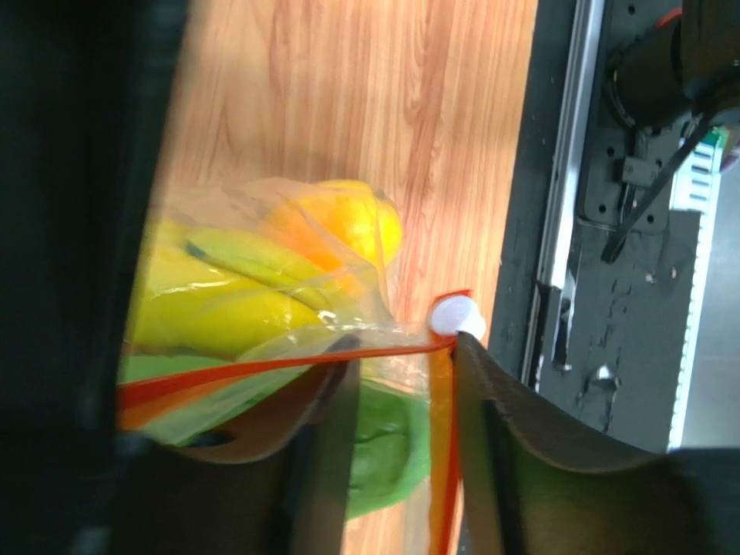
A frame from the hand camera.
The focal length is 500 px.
Query: For this image, determine the depth of point column 436, row 251. Measure in cm. Leave out the unit.
Result: 32.7
Query: Report the depth value at point column 644, row 362. Measure in cm. Leave out the unit.
Result: 35.2
Query: Does the camera see point column 665, row 129 from a shorter distance than point column 26, row 514?
Result: No.
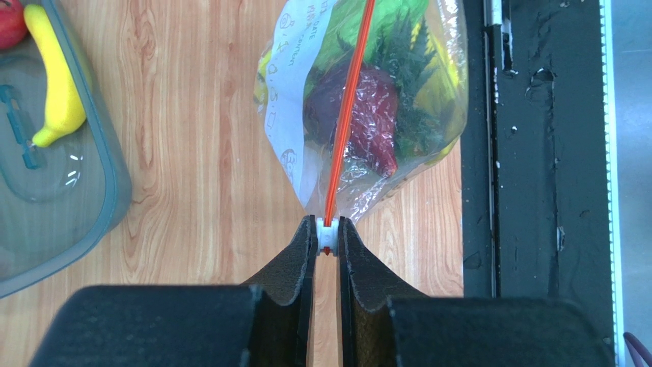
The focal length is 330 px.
Query: For this image, determine the depth of point column 592, row 289. Measure in cm. Leave out the unit.
Result: 35.3
Query: Report the depth value at point column 40, row 96. Measure in cm. Leave out the unit.
Result: 38.6
Query: Does the camera see point column 30, row 90 from a shorter distance than point column 532, row 328?
Result: No.
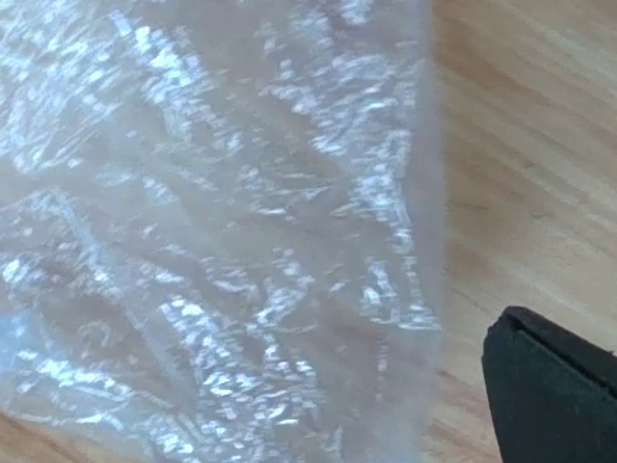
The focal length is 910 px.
Query: For this image, determine the depth of point column 478, row 394. Measure in cm. Leave out the unit.
Result: 30.7
Query: Report the depth value at point column 442, row 55. Measure in cm. Leave out the unit.
Result: 28.9
